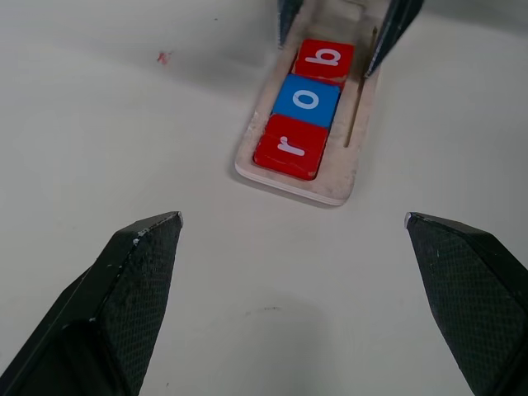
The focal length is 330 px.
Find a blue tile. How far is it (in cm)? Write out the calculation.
Pixel: (308, 101)
Edge pixels: (280, 92), (335, 108)
Size in pixels = √((335 − 280)² + (108 − 92)²) = 57 px
Actual size ≈ 3.0 cm
Distance from the camera = focal length × actual size / size in pixels = 330 × 3.0 / 57 = 17.4 cm
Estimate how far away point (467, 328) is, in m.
0.07
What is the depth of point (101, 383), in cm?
6.0
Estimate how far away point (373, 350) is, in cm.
12.6
